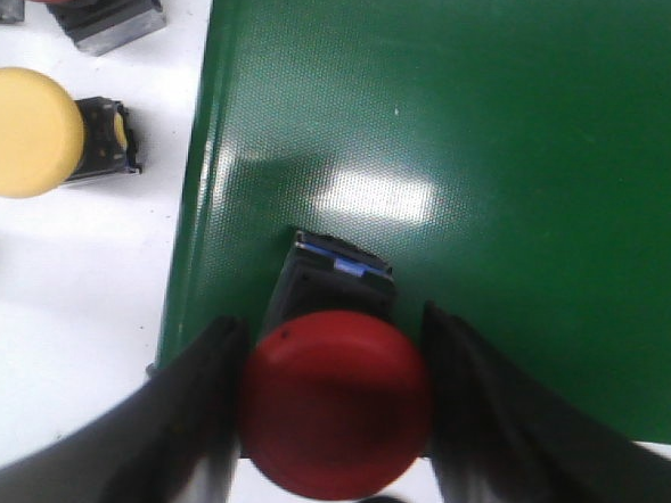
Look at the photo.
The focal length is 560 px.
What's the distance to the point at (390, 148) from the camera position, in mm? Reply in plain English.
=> Looks like 177 millimeters.
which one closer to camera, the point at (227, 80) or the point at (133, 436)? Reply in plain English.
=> The nearer one is the point at (133, 436).
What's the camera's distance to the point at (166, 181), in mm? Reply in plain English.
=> Looks like 241 millimeters.
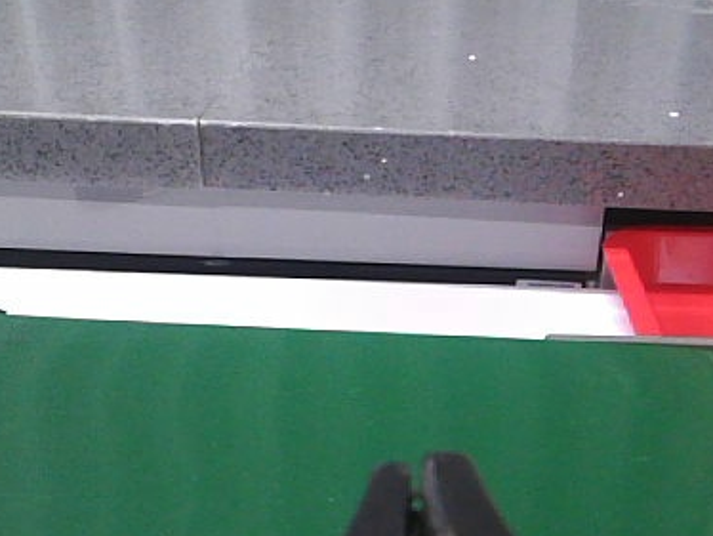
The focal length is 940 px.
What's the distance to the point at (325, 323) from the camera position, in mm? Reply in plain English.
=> Looks like 508 millimeters.
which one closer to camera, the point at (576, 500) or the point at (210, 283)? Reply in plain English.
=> The nearer one is the point at (576, 500).
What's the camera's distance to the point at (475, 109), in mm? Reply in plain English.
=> Looks like 533 millimeters.
